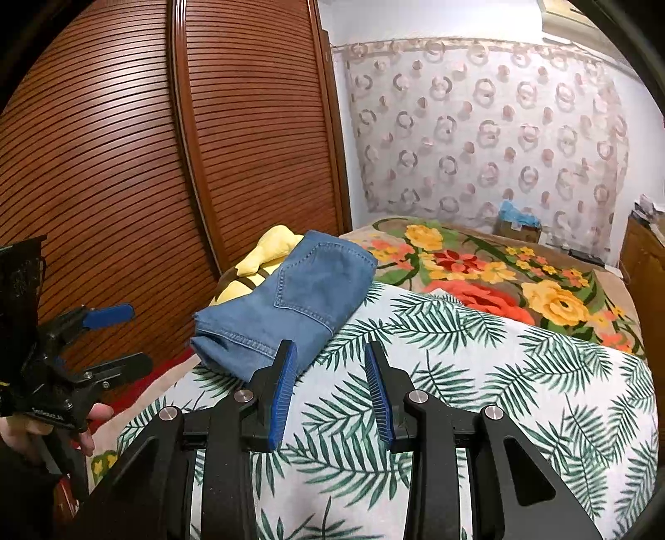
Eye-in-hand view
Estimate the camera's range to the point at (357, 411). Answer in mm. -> I'd say 285 mm.
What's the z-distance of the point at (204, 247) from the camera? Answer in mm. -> 732 mm.
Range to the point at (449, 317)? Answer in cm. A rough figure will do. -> I'd say 39 cm.
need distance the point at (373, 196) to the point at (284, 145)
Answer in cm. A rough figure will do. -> ~130 cm
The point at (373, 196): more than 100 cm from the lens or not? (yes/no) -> Yes
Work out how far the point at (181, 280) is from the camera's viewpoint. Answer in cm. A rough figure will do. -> It's about 69 cm away.
